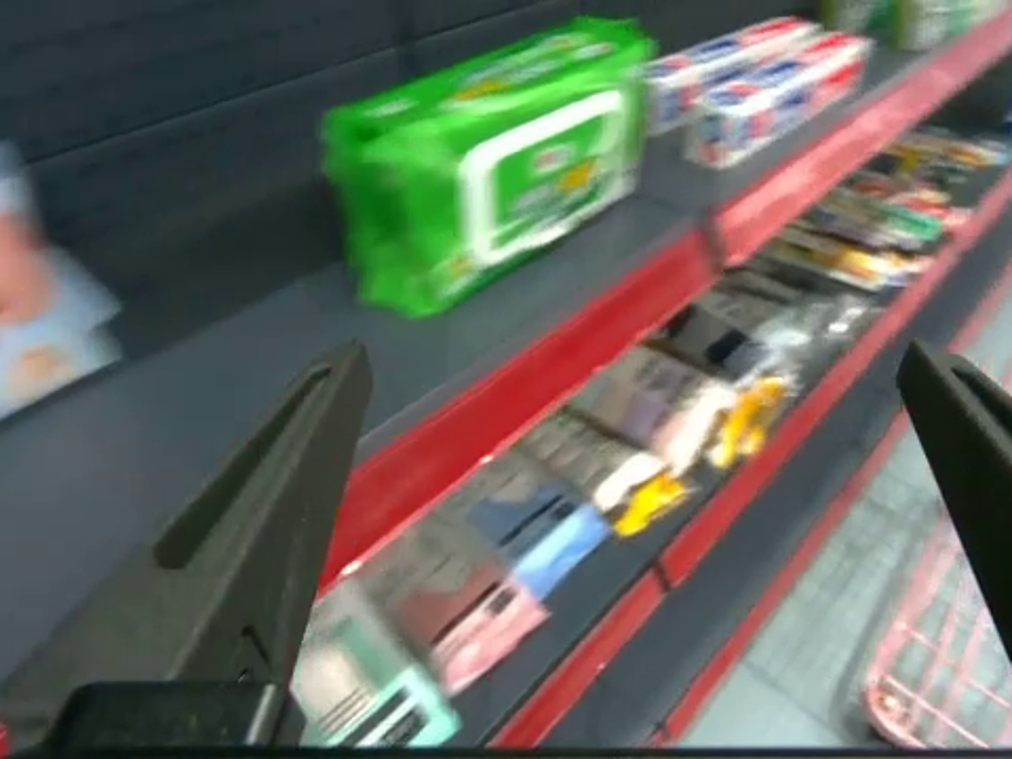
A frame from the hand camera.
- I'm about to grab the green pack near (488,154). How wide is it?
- 10.7 centimeters
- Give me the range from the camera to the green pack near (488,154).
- 34.4 centimeters
